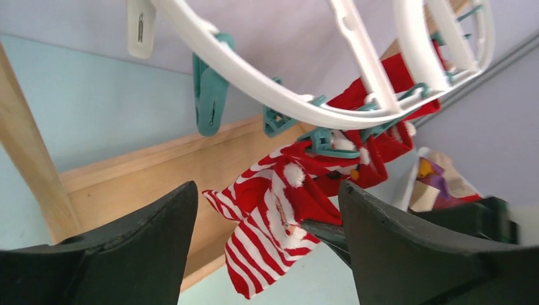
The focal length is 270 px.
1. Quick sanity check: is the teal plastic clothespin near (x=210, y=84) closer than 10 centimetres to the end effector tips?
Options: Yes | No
Yes
